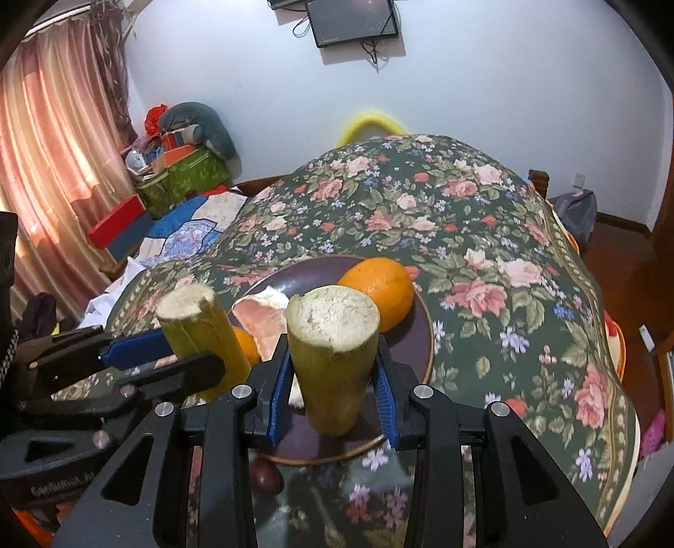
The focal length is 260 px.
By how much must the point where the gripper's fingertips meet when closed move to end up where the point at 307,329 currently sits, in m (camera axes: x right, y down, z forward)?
(-0.008, -0.021, -0.047)

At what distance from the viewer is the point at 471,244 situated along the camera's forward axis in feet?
0.940

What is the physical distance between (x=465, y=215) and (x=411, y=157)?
19.1 cm

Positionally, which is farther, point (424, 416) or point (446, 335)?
point (446, 335)

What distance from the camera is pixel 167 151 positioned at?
1.148 metres

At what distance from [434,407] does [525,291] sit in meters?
0.208

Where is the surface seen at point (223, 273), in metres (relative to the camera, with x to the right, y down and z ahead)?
(-0.139, -0.008, 0.325)

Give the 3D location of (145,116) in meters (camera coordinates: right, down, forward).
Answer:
(-1.455, -1.292, 1.367)

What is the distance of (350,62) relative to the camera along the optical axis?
93.7 centimetres

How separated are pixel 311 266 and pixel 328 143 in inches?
50.33

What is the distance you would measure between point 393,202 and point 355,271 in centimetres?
27.4

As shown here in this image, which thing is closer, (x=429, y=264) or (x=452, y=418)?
(x=452, y=418)

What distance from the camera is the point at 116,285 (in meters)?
0.671

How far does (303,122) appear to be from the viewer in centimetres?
124.4

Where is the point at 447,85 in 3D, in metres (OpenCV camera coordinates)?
(0.557, -0.918, 0.885)

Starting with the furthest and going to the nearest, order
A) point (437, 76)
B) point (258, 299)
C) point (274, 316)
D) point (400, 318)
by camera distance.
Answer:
point (437, 76) → point (258, 299) → point (274, 316) → point (400, 318)

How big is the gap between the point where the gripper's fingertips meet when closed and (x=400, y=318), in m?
0.069

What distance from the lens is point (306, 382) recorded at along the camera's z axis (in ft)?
0.321

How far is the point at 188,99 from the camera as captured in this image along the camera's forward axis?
1236mm

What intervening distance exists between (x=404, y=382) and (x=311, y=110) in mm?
1452

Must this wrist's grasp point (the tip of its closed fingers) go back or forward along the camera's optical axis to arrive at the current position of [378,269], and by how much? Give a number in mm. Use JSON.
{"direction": "forward", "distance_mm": 56}

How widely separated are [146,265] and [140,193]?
104.9 centimetres

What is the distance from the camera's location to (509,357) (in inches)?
6.35

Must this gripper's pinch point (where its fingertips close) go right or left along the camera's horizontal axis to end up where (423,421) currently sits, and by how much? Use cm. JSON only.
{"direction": "right", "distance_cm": 2.7}

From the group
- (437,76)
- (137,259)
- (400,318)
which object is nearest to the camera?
(400,318)

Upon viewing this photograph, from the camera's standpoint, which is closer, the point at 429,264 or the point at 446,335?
the point at 446,335

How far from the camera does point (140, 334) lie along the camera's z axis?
114 mm
